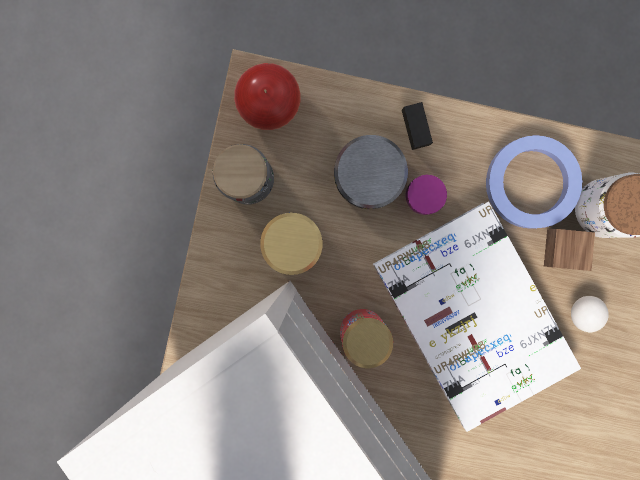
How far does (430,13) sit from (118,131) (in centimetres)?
73.3

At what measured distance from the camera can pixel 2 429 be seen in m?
2.050

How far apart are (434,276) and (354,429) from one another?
0.340 meters

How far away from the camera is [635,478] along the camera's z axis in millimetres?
1106

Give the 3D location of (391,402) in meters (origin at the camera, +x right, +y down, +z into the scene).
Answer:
(0.085, 0.193, 1.106)

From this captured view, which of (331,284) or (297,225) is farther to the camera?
(331,284)

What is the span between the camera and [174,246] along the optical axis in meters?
2.050

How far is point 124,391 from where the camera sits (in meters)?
2.050

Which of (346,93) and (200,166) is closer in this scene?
(346,93)

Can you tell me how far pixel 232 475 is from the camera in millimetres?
604

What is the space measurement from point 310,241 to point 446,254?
17.8cm

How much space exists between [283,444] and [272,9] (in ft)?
5.196

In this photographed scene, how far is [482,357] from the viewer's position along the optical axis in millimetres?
1070

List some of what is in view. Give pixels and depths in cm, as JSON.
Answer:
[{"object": "cylinder", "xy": [426, 194], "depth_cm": 108.1}]

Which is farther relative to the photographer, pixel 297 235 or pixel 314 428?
pixel 297 235

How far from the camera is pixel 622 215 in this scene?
0.985 metres

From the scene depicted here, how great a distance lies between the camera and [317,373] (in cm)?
76.6

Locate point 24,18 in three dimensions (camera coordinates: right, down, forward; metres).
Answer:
(-0.650, -0.487, 2.050)
